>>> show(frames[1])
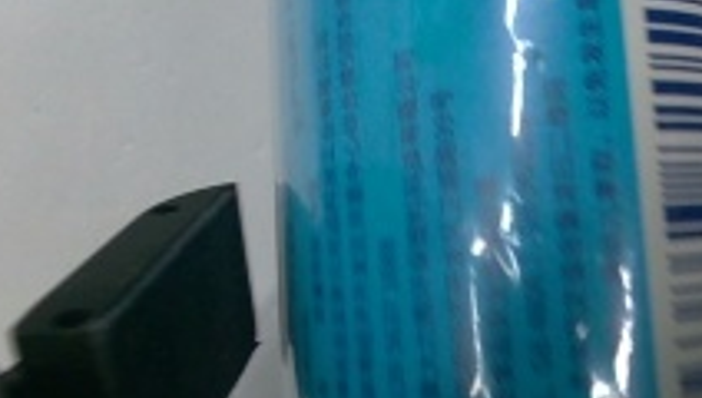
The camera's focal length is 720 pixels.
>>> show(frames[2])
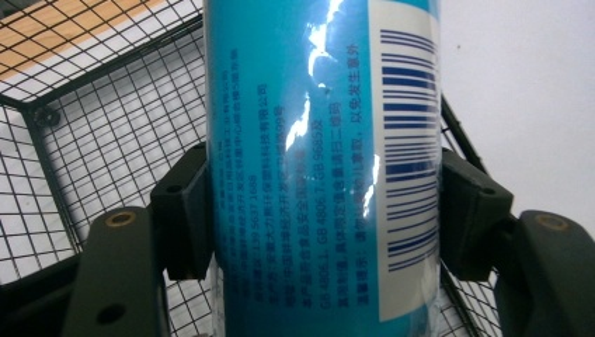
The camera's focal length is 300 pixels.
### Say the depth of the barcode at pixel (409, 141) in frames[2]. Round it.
0.07 m.

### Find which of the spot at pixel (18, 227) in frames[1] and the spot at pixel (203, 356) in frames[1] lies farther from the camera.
The spot at pixel (18, 227) in frames[1].

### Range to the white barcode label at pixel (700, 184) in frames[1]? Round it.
0.08 m.

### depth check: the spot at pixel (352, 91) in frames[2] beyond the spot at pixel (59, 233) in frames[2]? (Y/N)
N.

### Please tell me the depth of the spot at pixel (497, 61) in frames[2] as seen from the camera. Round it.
0.21 m.

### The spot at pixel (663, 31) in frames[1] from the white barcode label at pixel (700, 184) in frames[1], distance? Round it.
0.02 m.

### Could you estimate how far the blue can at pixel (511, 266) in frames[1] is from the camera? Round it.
0.08 m.

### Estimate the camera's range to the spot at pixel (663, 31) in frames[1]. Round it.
0.08 m.

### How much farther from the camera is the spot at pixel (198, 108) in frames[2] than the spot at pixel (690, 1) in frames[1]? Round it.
0.12 m.

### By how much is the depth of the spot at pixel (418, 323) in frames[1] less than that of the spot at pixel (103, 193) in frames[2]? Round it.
0.13 m.

